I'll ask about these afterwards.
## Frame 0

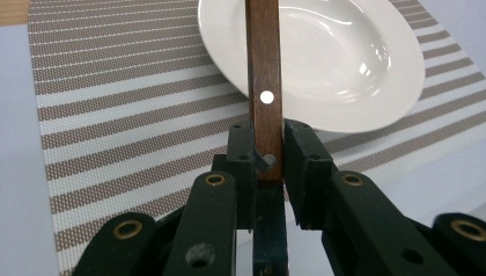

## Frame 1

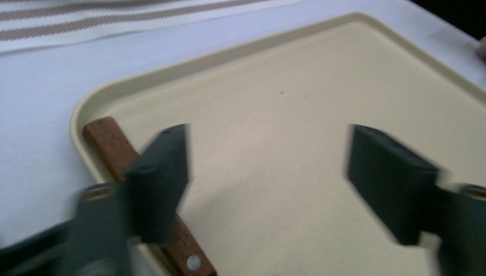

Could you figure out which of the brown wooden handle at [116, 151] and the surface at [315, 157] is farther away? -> the surface at [315, 157]
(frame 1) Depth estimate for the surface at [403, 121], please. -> 23.4cm
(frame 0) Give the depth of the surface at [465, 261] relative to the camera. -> 5.0cm
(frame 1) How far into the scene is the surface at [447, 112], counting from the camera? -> 26.5cm
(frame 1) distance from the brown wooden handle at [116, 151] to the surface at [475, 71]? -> 47.5cm
